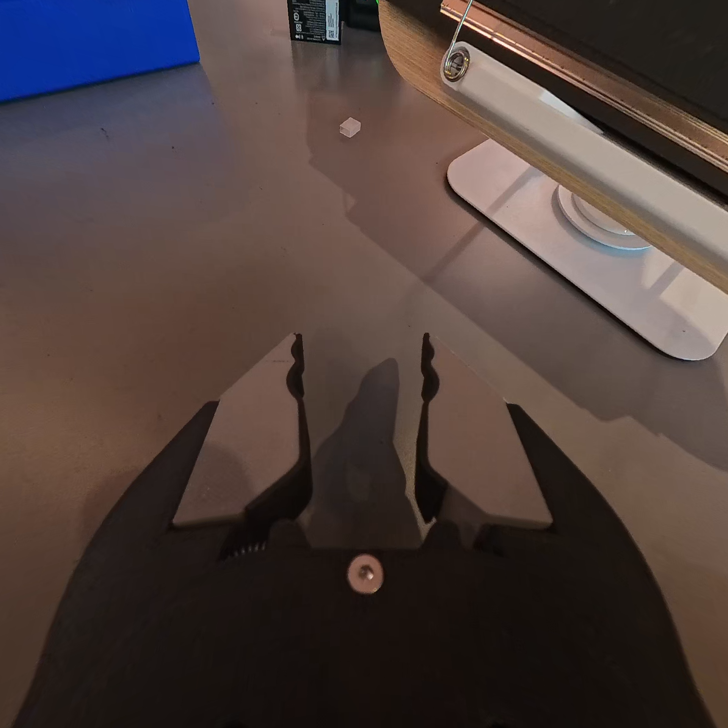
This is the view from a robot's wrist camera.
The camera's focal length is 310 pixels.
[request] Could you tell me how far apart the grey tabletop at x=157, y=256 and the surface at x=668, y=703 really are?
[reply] 0.255 m
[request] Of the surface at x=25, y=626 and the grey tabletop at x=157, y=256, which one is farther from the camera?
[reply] the grey tabletop at x=157, y=256
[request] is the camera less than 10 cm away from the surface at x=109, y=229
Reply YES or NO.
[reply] NO
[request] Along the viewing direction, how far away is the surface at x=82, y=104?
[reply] 0.240 m
